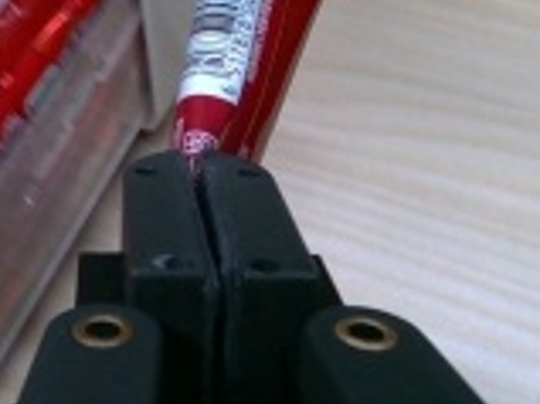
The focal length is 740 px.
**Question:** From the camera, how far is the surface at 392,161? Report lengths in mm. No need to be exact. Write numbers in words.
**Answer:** Two hundred forty-seven millimetres.

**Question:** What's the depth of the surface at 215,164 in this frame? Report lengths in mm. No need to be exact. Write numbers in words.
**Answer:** One hundred seven millimetres.

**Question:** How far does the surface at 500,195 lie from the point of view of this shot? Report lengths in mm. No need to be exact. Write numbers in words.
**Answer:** Two hundred forty-two millimetres.

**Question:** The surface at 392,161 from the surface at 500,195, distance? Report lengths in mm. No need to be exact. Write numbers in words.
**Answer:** Thirty-three millimetres.

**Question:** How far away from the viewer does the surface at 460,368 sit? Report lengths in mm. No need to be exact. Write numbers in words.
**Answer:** Two hundred thirteen millimetres.

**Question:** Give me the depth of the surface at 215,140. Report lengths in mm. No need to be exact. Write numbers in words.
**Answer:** One hundred eighteen millimetres.

